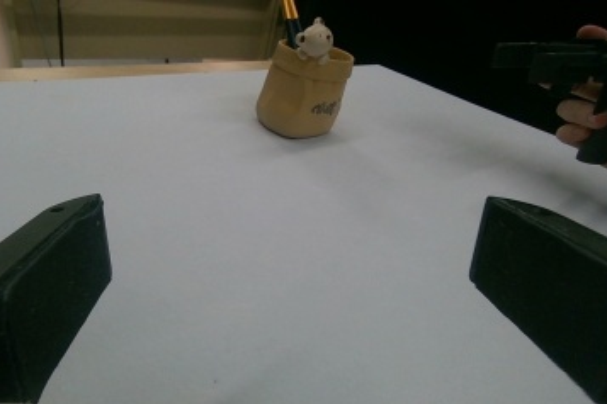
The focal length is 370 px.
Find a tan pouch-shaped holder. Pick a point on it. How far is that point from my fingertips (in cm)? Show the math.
Where the fingertips would meet: at (284, 210), depth ≈ 11.2 cm
Tan pouch-shaped holder: at (303, 89), depth ≈ 33.1 cm
Forward = object depth - fingertip depth = 33.1 - 11.2 = 21.9 cm
Right of the fingertips ≈ 3.7 cm
Down from the fingertips ≈ -10.5 cm
Total distance = √(forward² + right² + down²) = √(21.9² + 3.7² + (-10.5)²) = 24.6 cm
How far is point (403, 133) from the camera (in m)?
0.429
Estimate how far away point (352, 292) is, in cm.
20.8
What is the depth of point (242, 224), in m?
0.238
